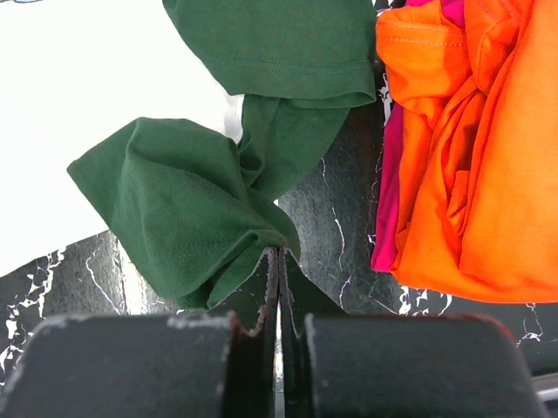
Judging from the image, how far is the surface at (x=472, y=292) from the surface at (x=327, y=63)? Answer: 20 centimetres
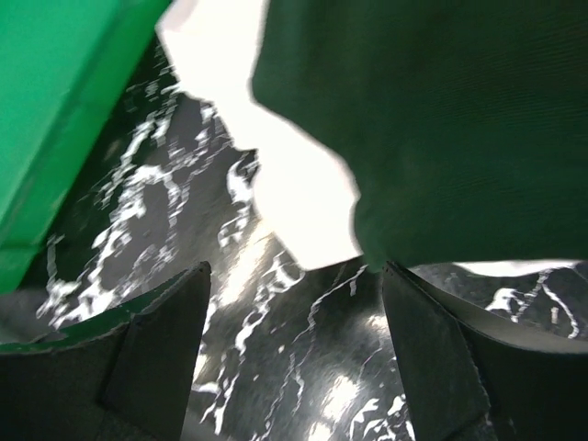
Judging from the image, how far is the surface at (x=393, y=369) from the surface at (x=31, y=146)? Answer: 30 centimetres
